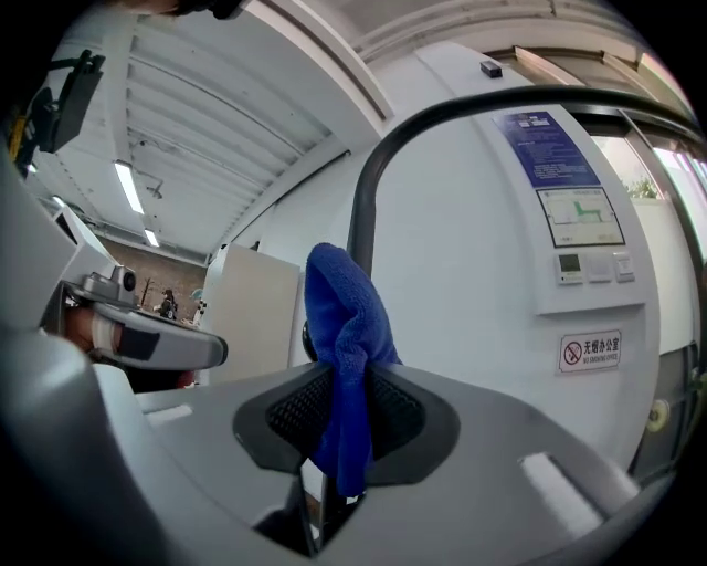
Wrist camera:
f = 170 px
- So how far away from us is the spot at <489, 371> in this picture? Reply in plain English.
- The spot at <489, 371> has a depth from the camera of 14.5 inches.
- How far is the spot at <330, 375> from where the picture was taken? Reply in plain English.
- The spot at <330, 375> lies at roughly 3.5 inches from the camera.
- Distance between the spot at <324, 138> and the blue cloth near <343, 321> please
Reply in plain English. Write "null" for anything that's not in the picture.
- distance from the spot at <324, 138> to the blue cloth near <343, 321> is roughly 62.1 inches
